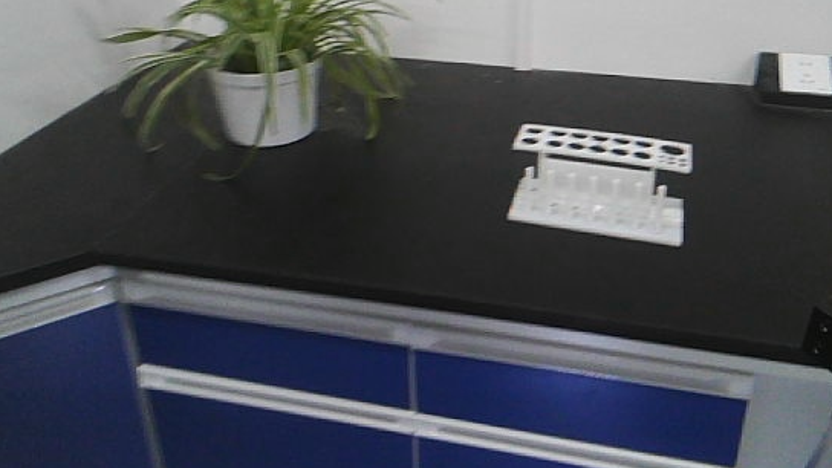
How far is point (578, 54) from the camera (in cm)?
143.9
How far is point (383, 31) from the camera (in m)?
1.514
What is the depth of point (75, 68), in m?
1.322
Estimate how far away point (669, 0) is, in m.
1.368
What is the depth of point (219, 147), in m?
1.163
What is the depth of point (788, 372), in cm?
81.1
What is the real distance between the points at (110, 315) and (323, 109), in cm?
48.4
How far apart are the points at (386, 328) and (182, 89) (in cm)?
50.2
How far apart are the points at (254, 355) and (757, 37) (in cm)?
102.3
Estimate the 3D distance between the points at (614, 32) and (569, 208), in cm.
54.9
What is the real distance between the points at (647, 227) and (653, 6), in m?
0.571
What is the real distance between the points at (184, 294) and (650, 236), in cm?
59.4
